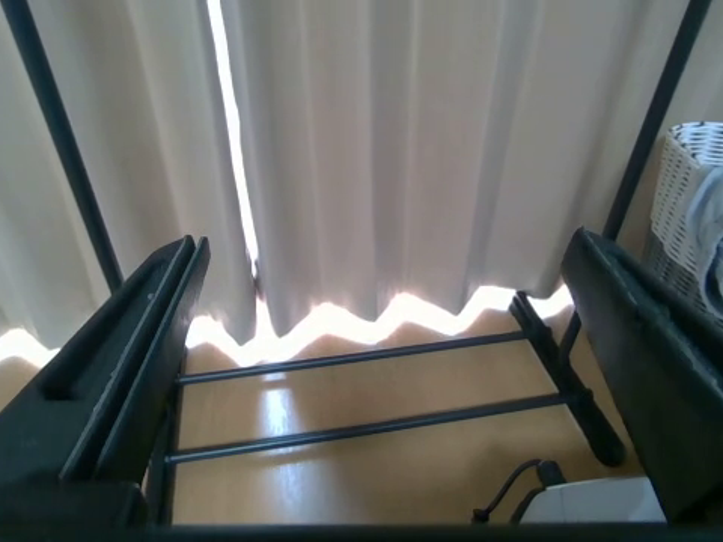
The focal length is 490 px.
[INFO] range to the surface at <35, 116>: 69 centimeters
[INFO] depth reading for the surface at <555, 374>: 95 centimeters
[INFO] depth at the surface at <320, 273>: 97 centimeters
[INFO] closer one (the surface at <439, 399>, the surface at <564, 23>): The surface at <564, 23>
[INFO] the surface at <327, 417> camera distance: 89 centimeters
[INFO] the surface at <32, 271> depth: 84 centimeters
